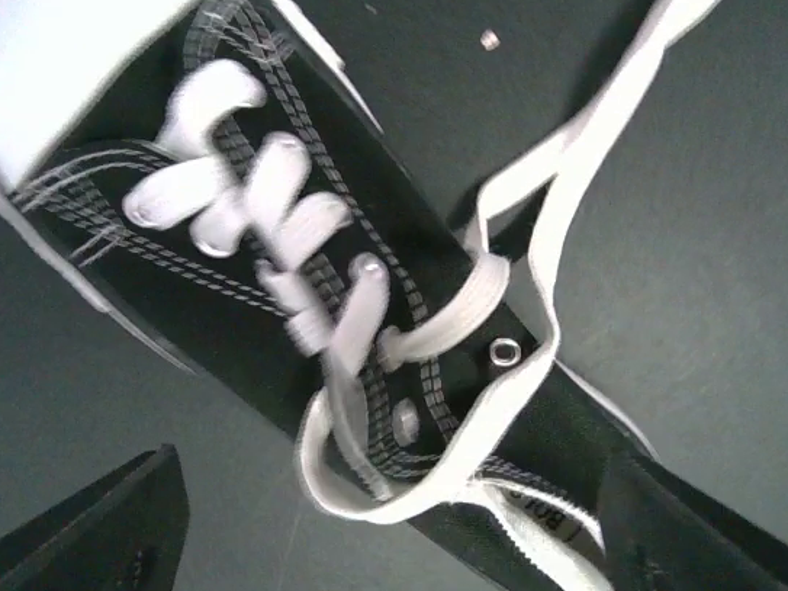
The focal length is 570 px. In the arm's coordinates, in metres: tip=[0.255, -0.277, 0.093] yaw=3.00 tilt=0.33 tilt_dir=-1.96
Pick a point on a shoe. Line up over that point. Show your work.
Shoe: at (288, 224)
Spot straight below the gripper: (384, 428)
Error right in the image ≈ -0.021 m
Error up in the image ≈ 0.042 m
Image right, in the arm's axes = (cos(yaw), sin(yaw)) = (cos(3.00), sin(3.00)) = (-0.990, 0.141)
Image up, in the arm's axes = (-sin(yaw), cos(yaw)) = (-0.141, -0.990)
Move = error right × image right + error up × image up = -0.021 × (-0.990, 0.141) + 0.042 × (-0.141, -0.990) = (0.015, -0.045) m
Target = tip + move = (0.255, -0.277) + (0.015, -0.045) = (0.270, -0.322) m
Length of the move = √(0.015² + (-0.045)²) = 0.047 m
Lined up before the move (within 0.02 m)? 0.047 ≥ 0.02, so no
